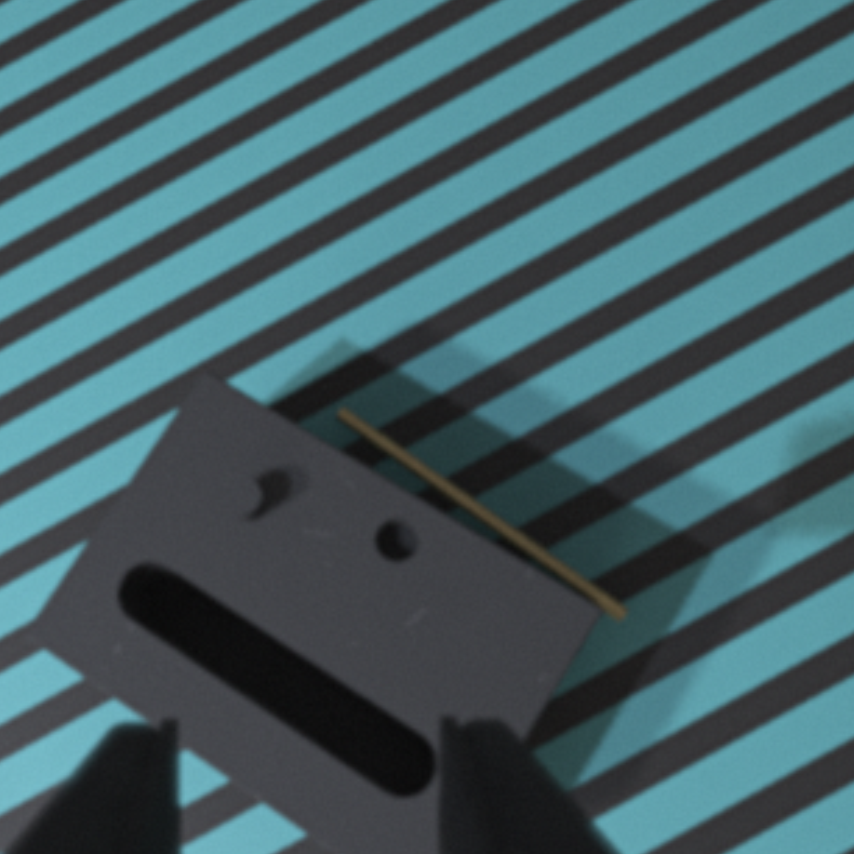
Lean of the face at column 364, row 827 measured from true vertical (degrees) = 90
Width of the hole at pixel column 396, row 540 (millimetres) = 9
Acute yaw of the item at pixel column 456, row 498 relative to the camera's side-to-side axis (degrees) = 37
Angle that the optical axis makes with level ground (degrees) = 73
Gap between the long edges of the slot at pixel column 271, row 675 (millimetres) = 13
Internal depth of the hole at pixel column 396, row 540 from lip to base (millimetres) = 6
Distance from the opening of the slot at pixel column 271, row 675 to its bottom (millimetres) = 22
